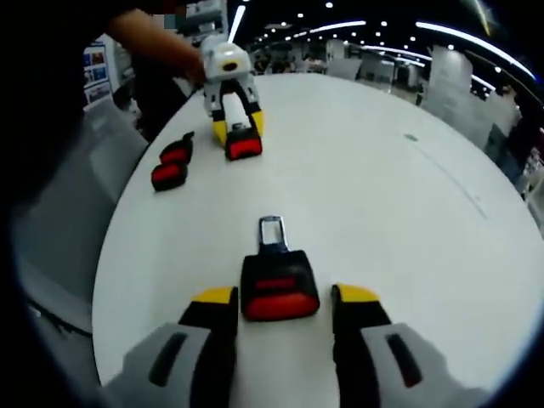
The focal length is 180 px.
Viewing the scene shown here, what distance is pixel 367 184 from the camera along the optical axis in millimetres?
215

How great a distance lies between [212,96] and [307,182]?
216 millimetres

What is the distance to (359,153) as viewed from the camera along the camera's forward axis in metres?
0.268

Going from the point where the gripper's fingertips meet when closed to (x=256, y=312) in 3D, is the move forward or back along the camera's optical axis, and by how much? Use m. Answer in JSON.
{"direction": "back", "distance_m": 0.030}

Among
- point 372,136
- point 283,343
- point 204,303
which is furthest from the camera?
point 372,136

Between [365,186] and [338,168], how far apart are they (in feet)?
0.154

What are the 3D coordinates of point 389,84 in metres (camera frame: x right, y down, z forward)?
(3.329, -3.698, 3.598)

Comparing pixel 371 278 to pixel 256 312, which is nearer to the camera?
pixel 256 312

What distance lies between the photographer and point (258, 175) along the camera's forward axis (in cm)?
23.2

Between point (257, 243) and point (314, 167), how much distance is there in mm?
135

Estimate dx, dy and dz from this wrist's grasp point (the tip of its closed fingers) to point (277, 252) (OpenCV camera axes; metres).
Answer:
(-0.004, -0.030, 0.004)

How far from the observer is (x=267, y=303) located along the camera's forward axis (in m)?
0.097

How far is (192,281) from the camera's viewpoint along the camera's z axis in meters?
0.136

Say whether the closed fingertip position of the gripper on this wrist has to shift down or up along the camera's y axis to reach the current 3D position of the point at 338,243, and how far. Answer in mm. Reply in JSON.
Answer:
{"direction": "up", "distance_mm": 29}

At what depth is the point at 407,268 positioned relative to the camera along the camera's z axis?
0.441 feet

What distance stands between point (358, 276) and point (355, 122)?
372 mm

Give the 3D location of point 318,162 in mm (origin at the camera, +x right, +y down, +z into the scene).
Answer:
(58, -66, 248)

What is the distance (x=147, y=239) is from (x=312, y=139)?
295 millimetres

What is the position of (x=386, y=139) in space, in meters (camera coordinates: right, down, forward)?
(0.231, -0.147, 0.312)

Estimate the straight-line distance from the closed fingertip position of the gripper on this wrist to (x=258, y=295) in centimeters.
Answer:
3.2

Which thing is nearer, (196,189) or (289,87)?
(196,189)

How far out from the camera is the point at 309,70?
3.832 meters

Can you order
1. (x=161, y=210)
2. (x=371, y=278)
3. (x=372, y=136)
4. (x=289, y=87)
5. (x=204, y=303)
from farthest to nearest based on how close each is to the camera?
(x=289, y=87) → (x=372, y=136) → (x=161, y=210) → (x=371, y=278) → (x=204, y=303)

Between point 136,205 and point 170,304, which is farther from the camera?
point 136,205

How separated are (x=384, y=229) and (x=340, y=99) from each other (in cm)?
55.7

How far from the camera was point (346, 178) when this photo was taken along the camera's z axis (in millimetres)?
223

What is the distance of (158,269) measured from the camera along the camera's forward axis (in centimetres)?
14.2
